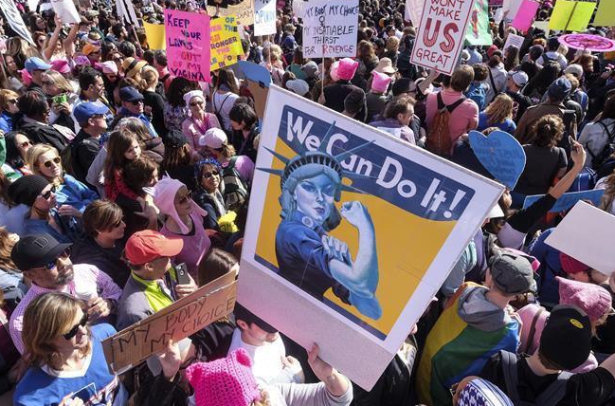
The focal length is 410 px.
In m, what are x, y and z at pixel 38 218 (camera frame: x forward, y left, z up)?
(3.40, 2.25, -0.13)

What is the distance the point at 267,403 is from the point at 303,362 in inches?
42.1

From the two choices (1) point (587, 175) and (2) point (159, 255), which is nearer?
(2) point (159, 255)

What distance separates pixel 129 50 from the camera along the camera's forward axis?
8924 millimetres

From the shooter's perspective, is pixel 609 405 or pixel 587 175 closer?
pixel 609 405

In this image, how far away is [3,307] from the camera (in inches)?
103

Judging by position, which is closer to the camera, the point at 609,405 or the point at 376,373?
the point at 376,373

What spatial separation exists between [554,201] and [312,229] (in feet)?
9.20

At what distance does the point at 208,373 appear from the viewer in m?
1.68

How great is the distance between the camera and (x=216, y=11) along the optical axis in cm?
854

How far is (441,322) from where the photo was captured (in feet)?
8.17

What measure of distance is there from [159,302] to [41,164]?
2.08 m

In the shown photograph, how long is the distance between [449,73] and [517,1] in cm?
900

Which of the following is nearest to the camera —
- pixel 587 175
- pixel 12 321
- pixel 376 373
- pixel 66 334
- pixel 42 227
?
pixel 376 373

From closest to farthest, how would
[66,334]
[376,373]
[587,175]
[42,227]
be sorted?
[376,373] → [66,334] → [42,227] → [587,175]

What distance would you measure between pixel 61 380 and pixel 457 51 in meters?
4.99

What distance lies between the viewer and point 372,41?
34.7 ft

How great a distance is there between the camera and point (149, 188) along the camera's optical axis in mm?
3740

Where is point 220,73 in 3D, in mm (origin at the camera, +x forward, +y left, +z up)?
(6627, 1401, 2064)

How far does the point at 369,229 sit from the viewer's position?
1502 millimetres

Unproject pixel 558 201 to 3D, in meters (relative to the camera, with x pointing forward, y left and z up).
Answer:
(3.53, -2.14, 0.01)

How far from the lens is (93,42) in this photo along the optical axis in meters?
10.0

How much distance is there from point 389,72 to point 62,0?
6815mm
